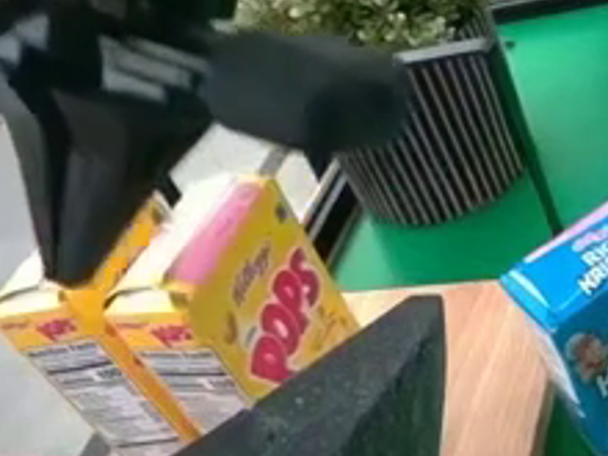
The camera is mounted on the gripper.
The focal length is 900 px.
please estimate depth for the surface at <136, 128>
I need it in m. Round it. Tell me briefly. The camera depth at the surface at <136, 128> is 0.28 m.
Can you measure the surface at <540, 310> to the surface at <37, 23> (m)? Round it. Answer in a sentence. Taking depth into account, the surface at <540, 310> and the surface at <37, 23> are 0.18 m apart.
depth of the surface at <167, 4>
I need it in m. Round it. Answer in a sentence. From the lens, the surface at <167, 4> is about 0.27 m away.
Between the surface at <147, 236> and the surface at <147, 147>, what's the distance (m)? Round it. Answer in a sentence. The surface at <147, 236> and the surface at <147, 147> are 0.11 m apart.
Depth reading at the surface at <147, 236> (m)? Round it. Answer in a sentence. The estimated depth of the surface at <147, 236> from the camera is 0.41 m.
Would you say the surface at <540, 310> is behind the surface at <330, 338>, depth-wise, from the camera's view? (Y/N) N
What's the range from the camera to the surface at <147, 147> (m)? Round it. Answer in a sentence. The range from the camera to the surface at <147, 147> is 0.30 m.
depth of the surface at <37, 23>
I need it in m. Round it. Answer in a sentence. The range from the camera to the surface at <37, 23> is 0.27 m.
